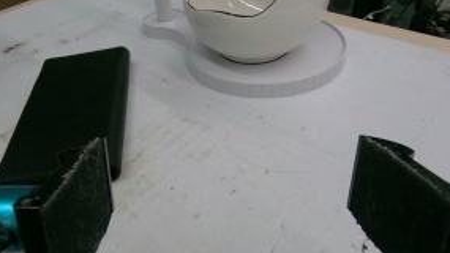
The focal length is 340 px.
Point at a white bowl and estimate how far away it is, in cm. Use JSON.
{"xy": [253, 22], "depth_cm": 27.8}
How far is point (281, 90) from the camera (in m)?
0.311
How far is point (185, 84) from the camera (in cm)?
34.4
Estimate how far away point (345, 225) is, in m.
0.213
